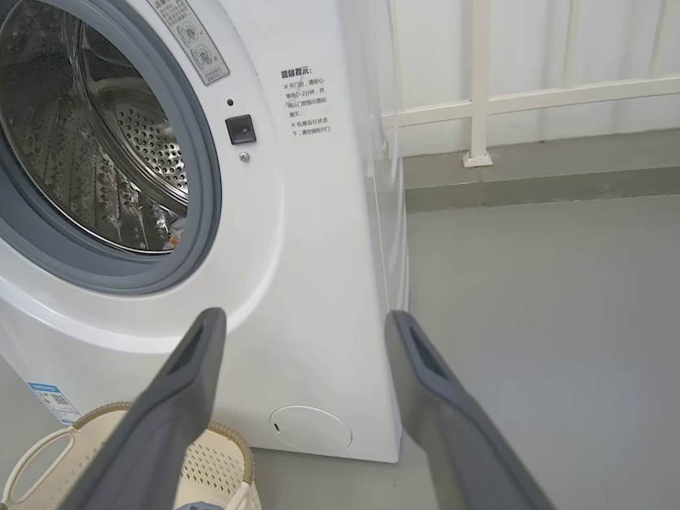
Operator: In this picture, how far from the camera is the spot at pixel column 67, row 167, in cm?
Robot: 54.1 centimeters.
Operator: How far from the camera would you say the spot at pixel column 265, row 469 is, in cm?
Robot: 55.6 centimeters.
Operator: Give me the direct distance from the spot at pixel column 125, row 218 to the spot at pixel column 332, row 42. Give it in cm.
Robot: 46.0 centimeters.
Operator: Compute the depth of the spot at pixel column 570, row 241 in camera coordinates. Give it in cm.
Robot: 90.9 centimeters.
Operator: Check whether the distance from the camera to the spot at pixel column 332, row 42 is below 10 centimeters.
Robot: No.
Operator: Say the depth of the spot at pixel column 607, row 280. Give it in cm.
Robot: 78.8 centimeters.
